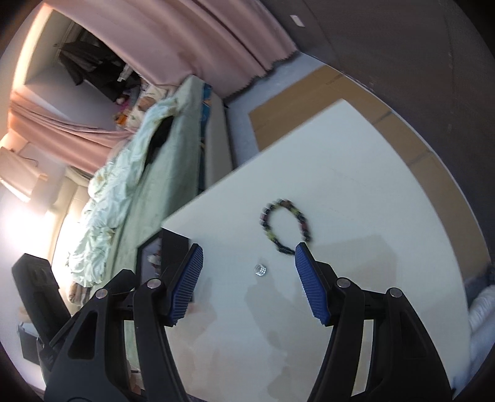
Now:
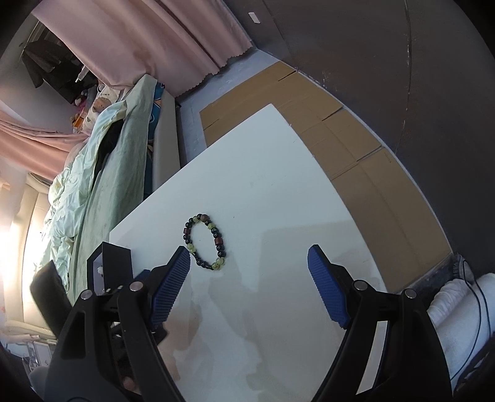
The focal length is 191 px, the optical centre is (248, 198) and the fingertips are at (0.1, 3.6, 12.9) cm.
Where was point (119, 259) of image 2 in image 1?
[177, 247]
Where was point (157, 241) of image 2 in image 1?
[224, 229]
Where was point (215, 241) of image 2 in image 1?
[301, 226]
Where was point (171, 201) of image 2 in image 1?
[244, 188]
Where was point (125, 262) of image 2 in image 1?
[182, 250]
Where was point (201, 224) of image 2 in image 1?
[282, 209]
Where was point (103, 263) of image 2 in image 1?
[160, 250]
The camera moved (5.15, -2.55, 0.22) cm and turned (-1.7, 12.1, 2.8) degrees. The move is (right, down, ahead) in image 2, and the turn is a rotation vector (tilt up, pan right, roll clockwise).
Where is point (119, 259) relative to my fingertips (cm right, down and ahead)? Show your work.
Same point in image 1: (177, 247)
Lens distortion: too large to triangulate
Estimated depth ≈ 26.0 cm
Right of the camera ≈ -22.0 cm
Down from the camera ≈ 10.6 cm
From the fingertips = (right, down, depth) - fingertips = (-22.0, 10.6, 26.0) - (0.1, 3.6, 12.9) = (-22.1, 7.0, 13.1) cm
If I closed now, would that point be between the fingertips? no
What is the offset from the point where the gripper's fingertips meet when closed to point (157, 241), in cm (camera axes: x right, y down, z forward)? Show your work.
Same point in image 1: (224, 229)
Lens distortion: too large to triangulate
Estimated depth ≈ 26.5 cm
Right of the camera ≈ -14.1 cm
Down from the camera ≈ 6.7 cm
From the fingertips = (right, down, depth) - fingertips = (-14.1, 6.7, 26.5) - (0.1, 3.6, 12.9) = (-14.2, 3.1, 13.6) cm
If I closed now, would that point be between the fingertips? no
